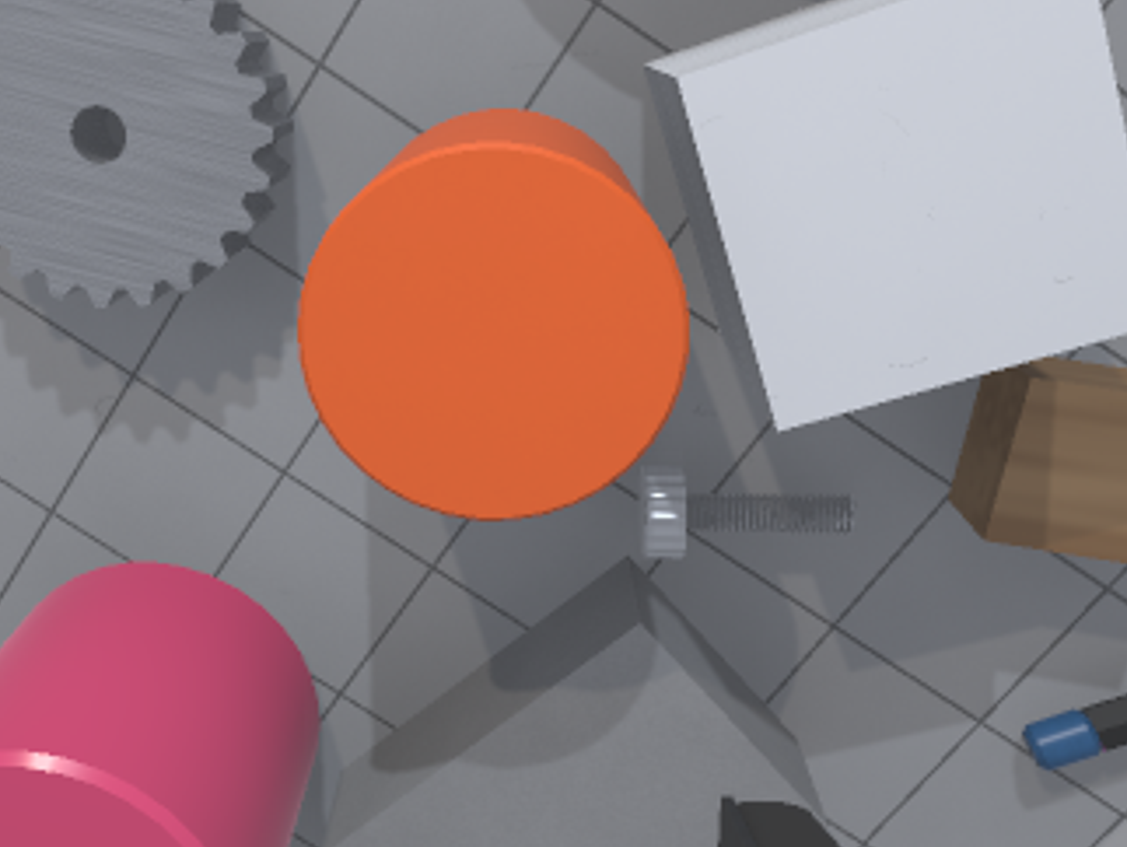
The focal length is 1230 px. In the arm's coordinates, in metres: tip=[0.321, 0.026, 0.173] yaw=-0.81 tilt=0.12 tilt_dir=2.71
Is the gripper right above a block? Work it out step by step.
Block: pixel (561, 799)
Going straight down, the gripper lands at: (403, 415)
Error right in the picture ≈ 0.026 m
Error up in the picture ≈ -0.054 m
Picture right, in the arm's axes = (cos(yaw), sin(yaw)) = (cos(-0.81), sin(-0.81)) = (0.689, -0.724)
Picture up, in the arm's axes = (-sin(yaw), cos(yaw)) = (0.724, 0.689)
Move = error right × picture right + error up × picture up = 0.026 × (0.689, -0.724) + (-0.054) × (0.724, 0.689) = (-0.021, -0.056) m
Goal = tip + move = (0.321, 0.026) + (-0.021, -0.056) = (0.300, -0.030) m
Distance to move = √((-0.021)² + (-0.056)²) = 0.060 m
Lined up (within 0.02 m)? 0.060 ≥ 0.02, so no
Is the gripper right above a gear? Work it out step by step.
Gear: pixel (64, 145)
Going straight down, the gripper lands at: (403, 415)
Error right in the picture ≈ -0.047 m
Error up in the picture ≈ 0.045 m
Picture right, in the arm's axes = (cos(yaw), sin(yaw)) = (cos(-0.81), sin(-0.81)) = (0.689, -0.724)
Picture up, in the arm's axes = (-sin(yaw), cos(yaw)) = (0.724, 0.689)
Move = error right × picture right + error up × picture up = -0.047 × (0.689, -0.724) + 0.045 × (0.724, 0.689) = (0.000, 0.065) m
Goal = tip + move = (0.321, 0.026) + (0.000, 0.065) = (0.321, 0.091) m
Distance to move = √(0.000² + 0.065²) = 0.065 m
Lined up (within 0.02 m)? 0.065 ≥ 0.02, so no
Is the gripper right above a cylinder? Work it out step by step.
Cylinder: pixel (495, 320)
Going straight down, the gripper lands at: (403, 415)
Error right in the picture ≈ 0.016 m
Error up in the picture ≈ 0.029 m
Picture right, in the arm's axes = (cos(yaw), sin(yaw)) = (cos(-0.81), sin(-0.81)) = (0.689, -0.724)
Picture up, in the arm's axes = (-sin(yaw), cos(yaw)) = (0.724, 0.689)
Move = error right × picture right + error up × picture up = 0.016 × (0.689, -0.724) + 0.029 × (0.724, 0.689) = (0.032, 0.008) m
Goal = tip + move = (0.321, 0.026) + (0.032, 0.008) = (0.353, 0.034) m
Distance to move = √(0.032² + 0.008²) = 0.033 m
Lined up (within 0.02 m)? 0.033 ≥ 0.02, so no
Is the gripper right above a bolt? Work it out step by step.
Bolt: pixel (726, 509)
Going straight down, the gripper lands at: (403, 415)
Error right in the picture ≈ 0.050 m
Error up in the picture ≈ -0.012 m
Picture right, in the arm's axes = (cos(yaw), sin(yaw)) = (cos(-0.81), sin(-0.81)) = (0.689, -0.724)
Picture up, in the arm's axes = (-sin(yaw), cos(yaw)) = (0.724, 0.689)
Move = error right × picture right + error up × picture up = 0.050 × (0.689, -0.724) + (-0.012) × (0.724, 0.689) = (0.026, -0.044) m
Goal = tip + move = (0.321, 0.026) + (0.026, -0.044) = (0.347, -0.018) m
Distance to move = √(0.026² + (-0.044)²) = 0.051 m
Lined up (within 0.02 m)? 0.051 ≥ 0.02, so no
